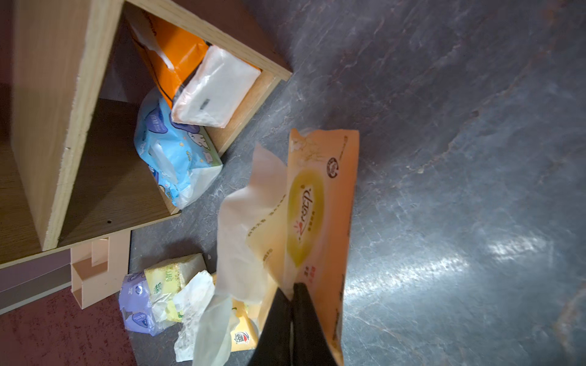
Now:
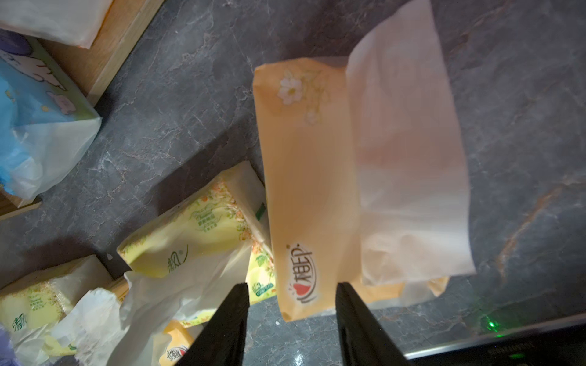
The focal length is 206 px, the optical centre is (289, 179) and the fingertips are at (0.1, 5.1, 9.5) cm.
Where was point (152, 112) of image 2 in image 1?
[249, 161]
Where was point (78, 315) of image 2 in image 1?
[188, 290]
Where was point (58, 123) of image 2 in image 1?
[204, 168]
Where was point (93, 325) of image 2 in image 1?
[195, 300]
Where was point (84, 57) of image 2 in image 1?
[220, 132]
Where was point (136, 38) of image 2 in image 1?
[247, 121]
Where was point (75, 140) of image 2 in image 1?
[209, 177]
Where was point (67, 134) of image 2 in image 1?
[206, 173]
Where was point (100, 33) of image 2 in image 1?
[231, 120]
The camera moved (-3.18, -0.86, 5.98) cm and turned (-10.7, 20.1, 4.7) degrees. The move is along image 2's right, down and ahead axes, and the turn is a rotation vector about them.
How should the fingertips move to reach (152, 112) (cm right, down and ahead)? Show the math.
Match in image 1: (249, 161)
Lens distortion: small, but non-square pixels can throw off triangulation
Depth by eye ≈ 18.3 cm
Right of the camera ≈ -12.2 cm
Down from the camera ≈ -5.6 cm
Offset = (right, down, depth) − fingertips = (-12.2, -5.6, 18.3) − (0.1, 5.1, 9.5) = (-12.3, -10.7, 8.8) cm
Would the fingertips close on that exact spot? no
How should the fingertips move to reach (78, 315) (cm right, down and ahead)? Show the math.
Match in image 1: (188, 290)
Lens distortion: small
With the camera's turn undone = (188, 290) rotated by (10.7, -20.1, -4.7) degrees = (103, 278)
Shift in y = 278 − 315 = -37 px
Pixels from centre = 278 − 179 = 99 px
Depth = (focal length × move down − pixels from centre × move ahead) ÷ shift = (206 × (-0.86) − 99 × 5.98) ÷ (-37) = (-177.16 − 592.02) ÷ (-37) = -769.18 ÷ (-37) = 20.8 cm
Right of the camera ≈ -21.4 cm
Down from the camera ≈ 12.9 cm
Offset = (right, down, depth) − fingertips = (-21.4, 12.9, 20.8) − (0.1, 5.1, 9.5) = (-21.5, 7.8, 11.3) cm
Would the fingertips close on that exact spot? no
